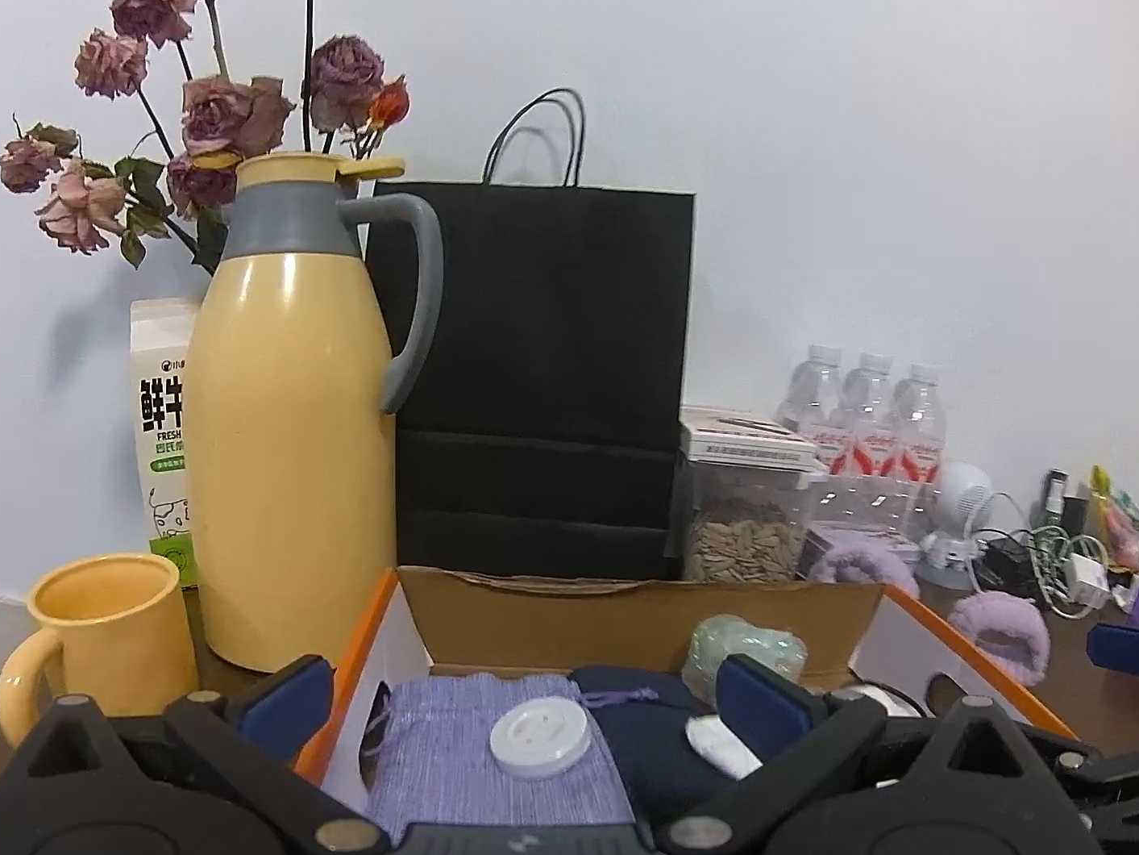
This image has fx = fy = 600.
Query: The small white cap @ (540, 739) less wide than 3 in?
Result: yep
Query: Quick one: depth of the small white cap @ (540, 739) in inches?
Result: 8.8 in
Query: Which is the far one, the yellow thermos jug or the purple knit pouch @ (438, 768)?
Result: the yellow thermos jug
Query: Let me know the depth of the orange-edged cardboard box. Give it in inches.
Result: 13.6 in
